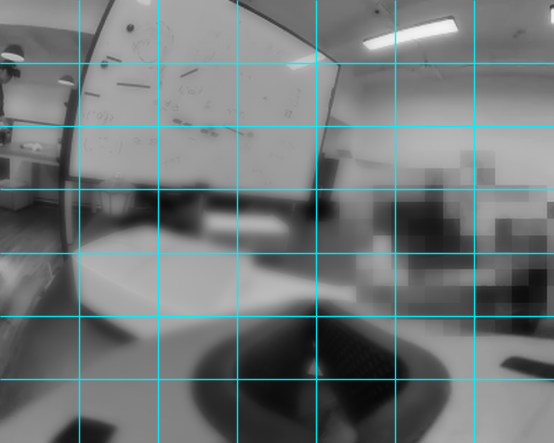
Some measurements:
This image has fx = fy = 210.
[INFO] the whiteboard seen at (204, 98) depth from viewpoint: 79 centimetres
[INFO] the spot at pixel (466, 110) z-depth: 212 centimetres
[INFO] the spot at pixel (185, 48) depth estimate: 67 centimetres
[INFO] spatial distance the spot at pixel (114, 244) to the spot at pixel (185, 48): 81 centimetres
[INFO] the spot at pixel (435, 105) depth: 250 centimetres
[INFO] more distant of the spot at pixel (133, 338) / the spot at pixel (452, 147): the spot at pixel (452, 147)
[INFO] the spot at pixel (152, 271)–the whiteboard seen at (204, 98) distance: 77 centimetres
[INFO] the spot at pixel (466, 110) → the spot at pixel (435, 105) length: 52 centimetres
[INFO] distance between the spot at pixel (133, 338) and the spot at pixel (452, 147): 374 centimetres
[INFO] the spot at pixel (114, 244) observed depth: 34 centimetres
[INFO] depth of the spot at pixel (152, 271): 31 centimetres
